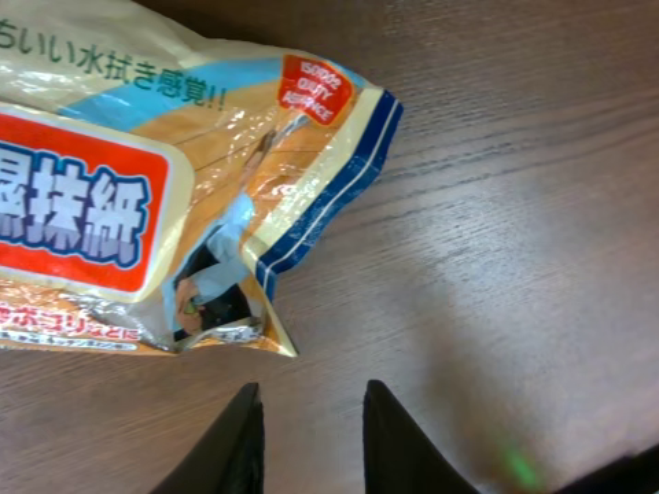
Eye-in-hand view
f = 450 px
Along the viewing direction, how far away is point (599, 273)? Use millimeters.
283 mm
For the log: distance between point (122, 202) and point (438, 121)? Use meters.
0.139 m
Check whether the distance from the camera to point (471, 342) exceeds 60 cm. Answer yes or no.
no
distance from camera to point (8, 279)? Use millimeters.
121 mm
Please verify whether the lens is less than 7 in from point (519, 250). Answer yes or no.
no
